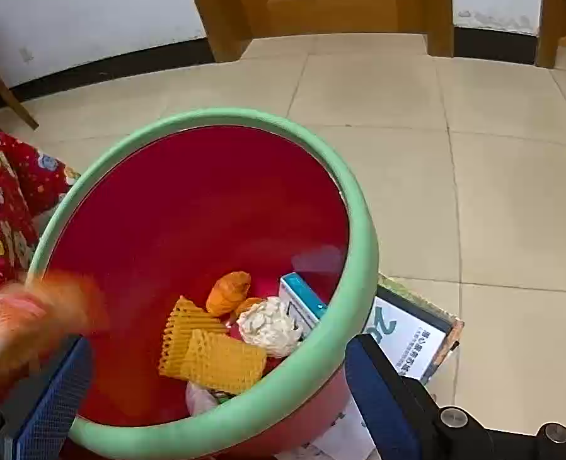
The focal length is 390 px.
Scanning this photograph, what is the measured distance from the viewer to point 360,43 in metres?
1.443

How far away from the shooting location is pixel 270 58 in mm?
1487

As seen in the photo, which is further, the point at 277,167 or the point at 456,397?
the point at 456,397

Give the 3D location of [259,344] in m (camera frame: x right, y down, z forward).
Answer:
(-0.022, 0.117, 0.388)

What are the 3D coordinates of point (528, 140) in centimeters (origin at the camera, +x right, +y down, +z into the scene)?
(72.3, -25.4, 94.8)

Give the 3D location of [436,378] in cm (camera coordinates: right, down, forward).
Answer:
(28.1, 25.8, 62.3)

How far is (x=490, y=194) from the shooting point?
860mm

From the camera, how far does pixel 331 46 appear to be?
4.775 ft

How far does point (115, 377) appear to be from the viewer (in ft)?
1.004

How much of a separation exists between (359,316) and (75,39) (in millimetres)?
1994

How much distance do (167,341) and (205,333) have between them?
41mm

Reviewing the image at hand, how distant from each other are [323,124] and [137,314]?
918mm

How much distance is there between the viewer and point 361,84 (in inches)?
49.04

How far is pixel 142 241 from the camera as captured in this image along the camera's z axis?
340 millimetres

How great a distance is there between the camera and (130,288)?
34.9cm

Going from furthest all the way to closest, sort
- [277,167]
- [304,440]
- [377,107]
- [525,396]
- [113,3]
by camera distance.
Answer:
[113,3] → [377,107] → [525,396] → [304,440] → [277,167]

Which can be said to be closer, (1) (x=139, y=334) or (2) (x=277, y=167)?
(2) (x=277, y=167)

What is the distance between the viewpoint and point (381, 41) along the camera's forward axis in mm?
1428

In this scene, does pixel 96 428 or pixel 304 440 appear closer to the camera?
pixel 96 428

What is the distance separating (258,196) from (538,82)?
1.338m

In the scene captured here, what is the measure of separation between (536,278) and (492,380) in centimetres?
25.1

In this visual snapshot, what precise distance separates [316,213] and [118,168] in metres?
0.164

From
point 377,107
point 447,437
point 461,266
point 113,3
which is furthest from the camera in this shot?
point 113,3
